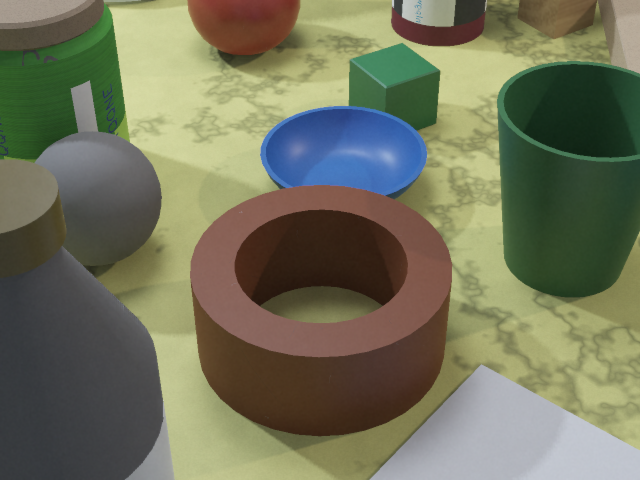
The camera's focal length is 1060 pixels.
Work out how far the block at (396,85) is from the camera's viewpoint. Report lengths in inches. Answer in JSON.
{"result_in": 23.6}

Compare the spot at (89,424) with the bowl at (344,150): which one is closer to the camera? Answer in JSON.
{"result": "spot at (89,424)"}

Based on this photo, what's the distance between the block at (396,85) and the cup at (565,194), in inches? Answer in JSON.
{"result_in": 6.3}

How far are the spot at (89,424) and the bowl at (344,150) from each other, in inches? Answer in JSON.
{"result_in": 14.1}

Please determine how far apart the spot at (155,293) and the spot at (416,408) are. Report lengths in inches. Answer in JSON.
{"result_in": 5.7}

